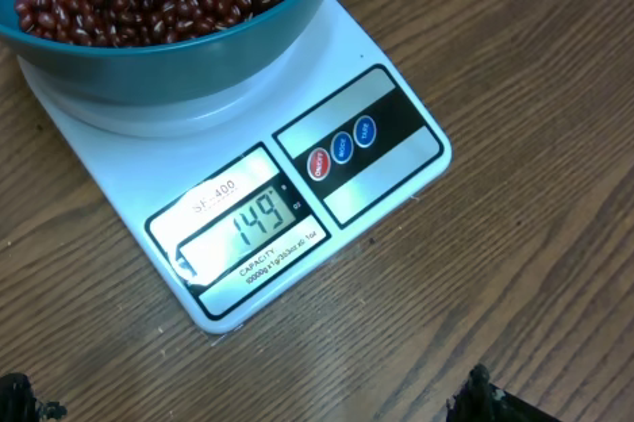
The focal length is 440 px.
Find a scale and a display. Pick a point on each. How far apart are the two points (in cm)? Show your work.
Scale: pixel (249, 175), depth: about 20.6 cm
Display: pixel (261, 217), depth: about 20.4 cm
Difference across the image: about 2.1 cm
Depth difference = 20.6 - 20.4 = 0.2 cm
Straight-line distance = sqrt(difference across the image^2 + depth difference^2) = sqrt(2.1^2 + 0.2^2) = 2.1 cm
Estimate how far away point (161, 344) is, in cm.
20.8
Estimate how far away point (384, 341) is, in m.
0.210
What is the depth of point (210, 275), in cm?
19.8
